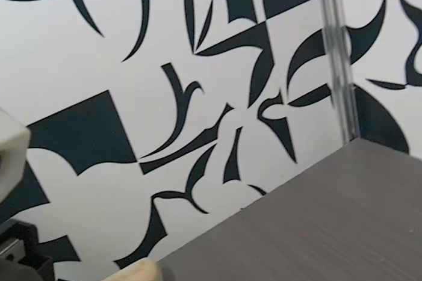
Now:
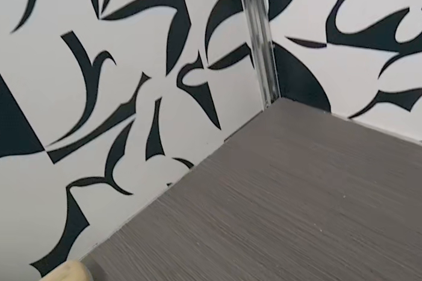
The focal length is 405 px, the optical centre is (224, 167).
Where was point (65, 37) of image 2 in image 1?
[164, 67]
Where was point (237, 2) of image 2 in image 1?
[320, 46]
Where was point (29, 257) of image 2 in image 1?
[114, 254]
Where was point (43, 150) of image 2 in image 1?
[136, 161]
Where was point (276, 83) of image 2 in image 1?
[355, 124]
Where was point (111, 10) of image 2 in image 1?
[204, 47]
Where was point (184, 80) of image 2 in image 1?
[264, 113]
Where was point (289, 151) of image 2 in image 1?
[359, 185]
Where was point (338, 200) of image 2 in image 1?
[403, 233]
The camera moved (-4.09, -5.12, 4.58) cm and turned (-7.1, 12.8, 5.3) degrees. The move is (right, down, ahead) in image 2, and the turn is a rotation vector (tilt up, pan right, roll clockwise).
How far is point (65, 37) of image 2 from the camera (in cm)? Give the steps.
In image 1: (164, 67)
Lens distortion: small, but non-square pixels can throw off triangulation
Depth by eye: about 61.5 cm
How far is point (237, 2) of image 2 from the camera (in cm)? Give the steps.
In image 1: (320, 46)
Lens distortion: small, but non-square pixels can throw off triangulation
Depth by eye: about 80.7 cm
